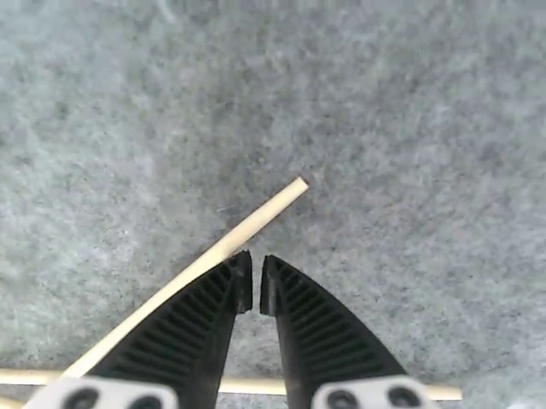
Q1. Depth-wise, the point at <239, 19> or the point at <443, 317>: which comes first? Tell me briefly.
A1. It's the point at <239, 19>.

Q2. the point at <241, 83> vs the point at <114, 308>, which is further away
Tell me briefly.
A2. The point at <114, 308>, it's more distant.

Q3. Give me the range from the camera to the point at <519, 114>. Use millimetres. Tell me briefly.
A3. Its depth is about 109 mm.

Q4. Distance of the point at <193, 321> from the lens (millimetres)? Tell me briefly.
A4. Maybe 96 mm.

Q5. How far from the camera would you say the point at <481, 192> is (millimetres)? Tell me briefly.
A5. 117 mm or so.

